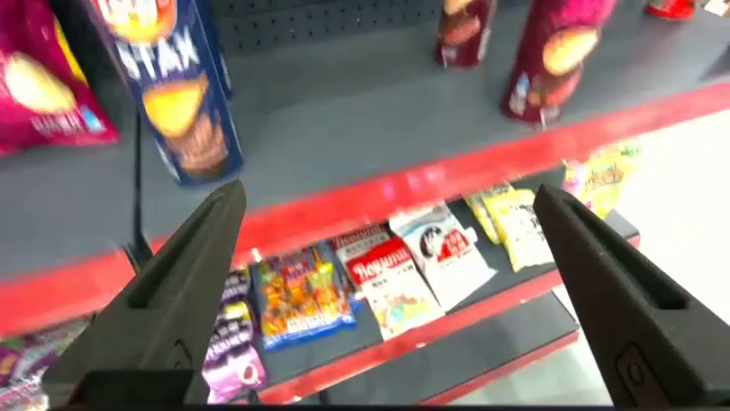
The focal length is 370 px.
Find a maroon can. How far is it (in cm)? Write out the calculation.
Position in the image: (561, 34)
Edges: (519, 45), (582, 65)
Apparent size = sqrt((582 - 519)^2 + (65 - 45)^2) = 66 px
Physical size: about 6.3 cm
Distance = focal length * physical size / apparent size = 370 * 6.3 / 66 = 35.3 cm
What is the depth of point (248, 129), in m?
0.389
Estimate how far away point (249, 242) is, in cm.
31.7
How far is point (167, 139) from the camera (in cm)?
29.5
